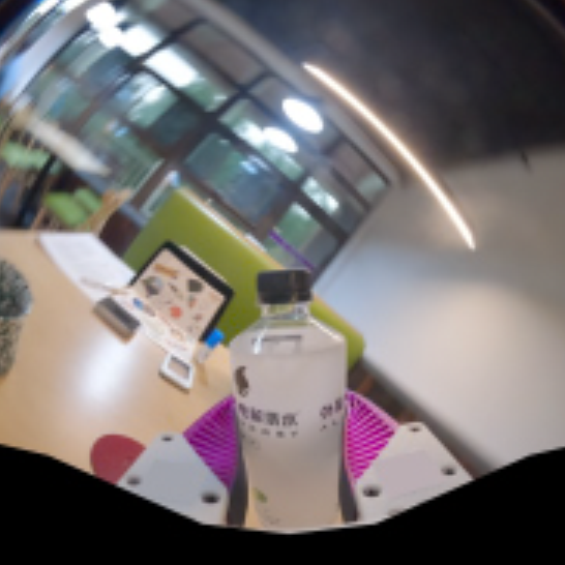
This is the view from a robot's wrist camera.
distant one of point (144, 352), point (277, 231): point (277, 231)
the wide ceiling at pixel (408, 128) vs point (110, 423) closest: point (110, 423)
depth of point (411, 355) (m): 1.30
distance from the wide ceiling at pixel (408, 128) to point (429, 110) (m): 0.37
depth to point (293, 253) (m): 2.77
